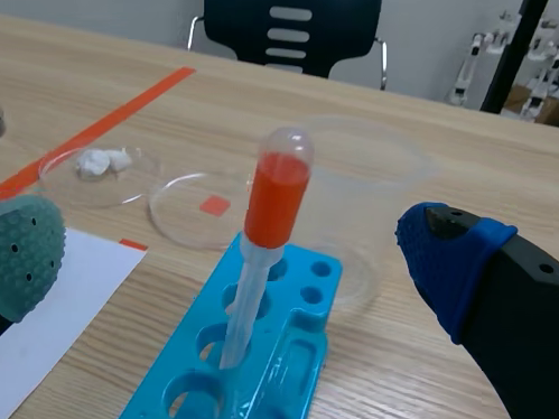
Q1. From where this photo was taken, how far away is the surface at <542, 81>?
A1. 1690 millimeters

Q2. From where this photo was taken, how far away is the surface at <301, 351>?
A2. 226 millimeters

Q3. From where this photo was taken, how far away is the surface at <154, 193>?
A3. 339 millimeters

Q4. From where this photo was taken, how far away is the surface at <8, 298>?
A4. 91 millimeters

